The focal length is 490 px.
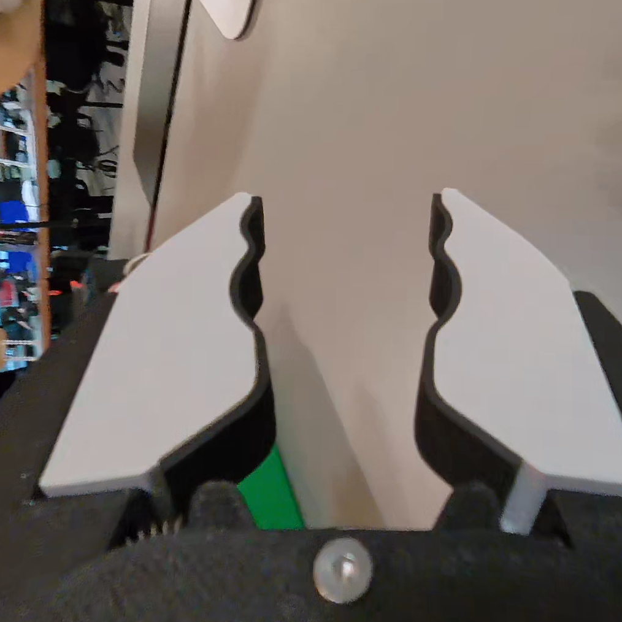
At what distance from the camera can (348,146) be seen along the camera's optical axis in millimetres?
234

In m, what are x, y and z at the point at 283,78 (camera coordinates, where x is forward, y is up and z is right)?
(0.278, 0.141, -0.016)

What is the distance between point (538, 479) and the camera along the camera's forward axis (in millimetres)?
65

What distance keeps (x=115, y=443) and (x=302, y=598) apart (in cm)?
3.3

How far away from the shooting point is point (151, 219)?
0.573 metres

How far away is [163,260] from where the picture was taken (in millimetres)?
103

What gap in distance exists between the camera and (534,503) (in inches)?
2.59

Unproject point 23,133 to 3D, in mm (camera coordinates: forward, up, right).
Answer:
(1892, 698, -1087)

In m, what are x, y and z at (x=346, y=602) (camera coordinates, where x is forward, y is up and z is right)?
(0.054, -0.028, 0.004)

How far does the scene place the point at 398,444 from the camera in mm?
243

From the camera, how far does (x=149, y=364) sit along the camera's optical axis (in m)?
0.083

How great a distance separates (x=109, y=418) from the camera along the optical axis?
75 mm

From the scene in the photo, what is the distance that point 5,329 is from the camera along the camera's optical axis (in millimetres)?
2835
